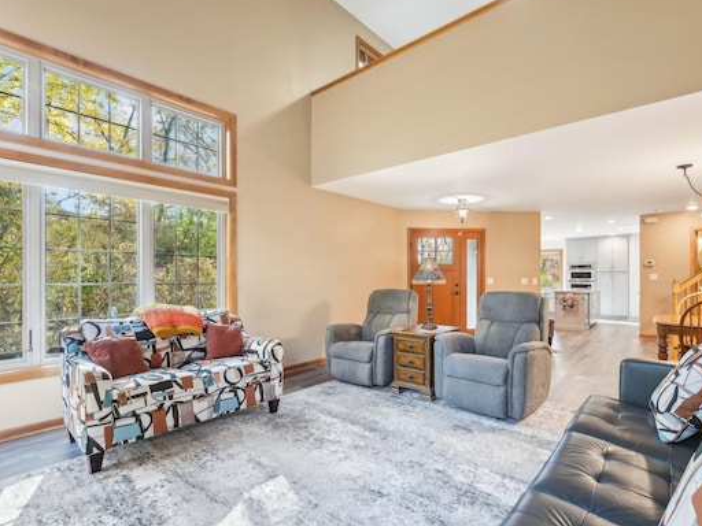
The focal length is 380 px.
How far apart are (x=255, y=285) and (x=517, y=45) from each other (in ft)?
11.5

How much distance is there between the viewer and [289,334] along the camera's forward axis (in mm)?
4796

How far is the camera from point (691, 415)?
1627 millimetres

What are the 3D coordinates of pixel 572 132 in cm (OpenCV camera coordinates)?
(182, -107, 301)

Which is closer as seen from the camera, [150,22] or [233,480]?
[233,480]

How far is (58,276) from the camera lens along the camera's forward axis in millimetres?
3296

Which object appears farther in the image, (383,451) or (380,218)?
(380,218)

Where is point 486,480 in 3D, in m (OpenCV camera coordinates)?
(0.81, 1.30, 2.18)

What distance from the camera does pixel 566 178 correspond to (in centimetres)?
438

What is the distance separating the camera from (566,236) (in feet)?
35.4

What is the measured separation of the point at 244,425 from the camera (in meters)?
3.09

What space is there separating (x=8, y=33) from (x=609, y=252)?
12318 mm

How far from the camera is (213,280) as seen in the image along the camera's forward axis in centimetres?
423

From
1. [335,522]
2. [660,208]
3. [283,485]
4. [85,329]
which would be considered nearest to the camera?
[335,522]

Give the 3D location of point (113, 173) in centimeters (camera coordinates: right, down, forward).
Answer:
(-210, -79, 348)

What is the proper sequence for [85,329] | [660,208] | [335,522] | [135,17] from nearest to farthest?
[335,522] → [85,329] → [135,17] → [660,208]

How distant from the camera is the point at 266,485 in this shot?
219cm

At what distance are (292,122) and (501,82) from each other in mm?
2651

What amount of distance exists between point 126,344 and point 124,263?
1062mm

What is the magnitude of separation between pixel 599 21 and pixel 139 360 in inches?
167

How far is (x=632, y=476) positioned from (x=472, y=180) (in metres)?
3.66

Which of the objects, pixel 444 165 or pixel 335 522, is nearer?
pixel 335 522

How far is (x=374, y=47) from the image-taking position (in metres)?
6.49
